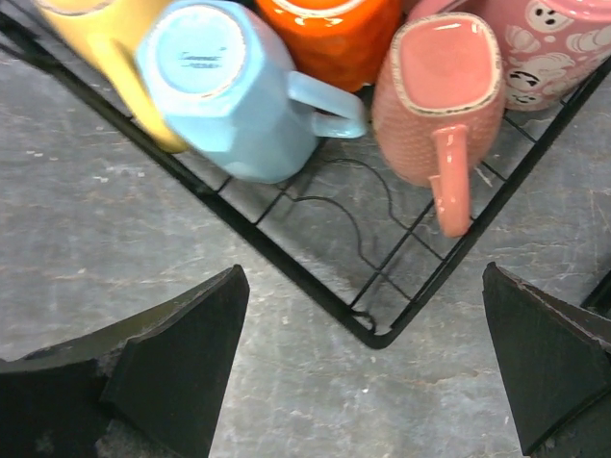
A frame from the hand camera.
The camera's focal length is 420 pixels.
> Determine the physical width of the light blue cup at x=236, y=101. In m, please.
around 0.069m
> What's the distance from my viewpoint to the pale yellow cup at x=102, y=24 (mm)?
around 210mm
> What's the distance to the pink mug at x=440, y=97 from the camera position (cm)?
around 19.1cm
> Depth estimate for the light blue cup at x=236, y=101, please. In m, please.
around 0.193m
